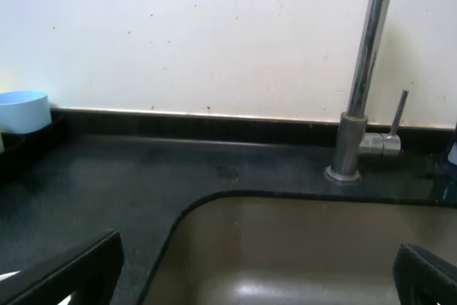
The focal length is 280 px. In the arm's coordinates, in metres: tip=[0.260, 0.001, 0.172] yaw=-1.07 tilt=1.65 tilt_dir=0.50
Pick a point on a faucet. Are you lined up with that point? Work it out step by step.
Faucet: pixel (363, 91)
Where the gripper would land if it went straight down: below the image
Offset right in the image ≈ 0.111 m
Offset up in the image ≈ 0.285 m
Image right, in the arm's axes = (cos(yaw), sin(yaw)) = (cos(-1.07), sin(-1.07)) = (0.480, -0.877)
Image up, in the arm's axes = (-sin(yaw), cos(yaw)) = (0.877, 0.480)
Move = offset right × image right + offset up × image up = 0.111 × (0.480, -0.877) + 0.285 × (0.877, 0.480) = (0.303, 0.039) m
Target = tip + move = (0.260, 0.001) + (0.303, 0.039) = (0.563, 0.040) m
Length of the move = √(0.303² + 0.039²) = 0.305 m
Lined up (within 0.02 m)? 0.305 ≥ 0.02, so no
